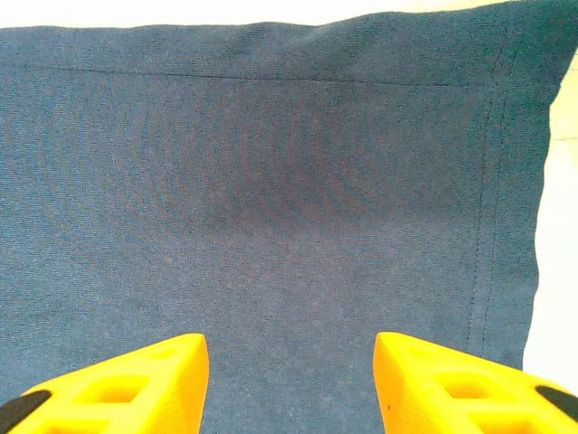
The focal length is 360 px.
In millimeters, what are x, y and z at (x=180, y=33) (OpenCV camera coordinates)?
(-37, -65, 124)

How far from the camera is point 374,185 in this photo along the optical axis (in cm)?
13.7

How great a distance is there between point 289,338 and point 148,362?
80 millimetres

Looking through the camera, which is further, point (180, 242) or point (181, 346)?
point (180, 242)

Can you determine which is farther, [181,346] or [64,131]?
[64,131]

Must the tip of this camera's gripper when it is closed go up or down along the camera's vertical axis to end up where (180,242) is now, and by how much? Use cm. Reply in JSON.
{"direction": "up", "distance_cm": 2.6}

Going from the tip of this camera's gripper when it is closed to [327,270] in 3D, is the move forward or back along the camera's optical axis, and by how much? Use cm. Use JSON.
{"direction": "forward", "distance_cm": 4.9}

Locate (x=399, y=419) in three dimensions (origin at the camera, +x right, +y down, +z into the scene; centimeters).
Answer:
(2.4, 4.3, 7.4)

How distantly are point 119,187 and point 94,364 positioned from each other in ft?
0.24

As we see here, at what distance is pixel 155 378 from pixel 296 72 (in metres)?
0.11

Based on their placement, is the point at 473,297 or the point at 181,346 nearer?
the point at 181,346

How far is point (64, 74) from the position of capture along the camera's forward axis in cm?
12.4

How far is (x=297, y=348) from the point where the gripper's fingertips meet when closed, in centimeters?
5.7

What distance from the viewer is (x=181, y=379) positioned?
74 mm

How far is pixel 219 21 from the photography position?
0.409 feet

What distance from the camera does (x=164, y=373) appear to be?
6.9cm

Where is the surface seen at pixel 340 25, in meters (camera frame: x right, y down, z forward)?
(0.020, -0.069, 0.127)

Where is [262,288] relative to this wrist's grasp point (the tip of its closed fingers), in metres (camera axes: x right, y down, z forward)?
(-0.010, -0.007, 0.049)

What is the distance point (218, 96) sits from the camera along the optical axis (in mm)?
129

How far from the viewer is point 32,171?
129mm

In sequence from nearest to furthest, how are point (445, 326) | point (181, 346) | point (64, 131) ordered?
point (181, 346) < point (64, 131) < point (445, 326)

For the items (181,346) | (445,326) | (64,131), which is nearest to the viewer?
(181,346)

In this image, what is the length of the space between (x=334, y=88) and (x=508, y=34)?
0.220ft

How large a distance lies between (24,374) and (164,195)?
93 mm

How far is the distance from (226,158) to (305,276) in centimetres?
5.5

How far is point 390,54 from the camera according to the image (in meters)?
0.13

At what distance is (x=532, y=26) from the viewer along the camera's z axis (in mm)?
129
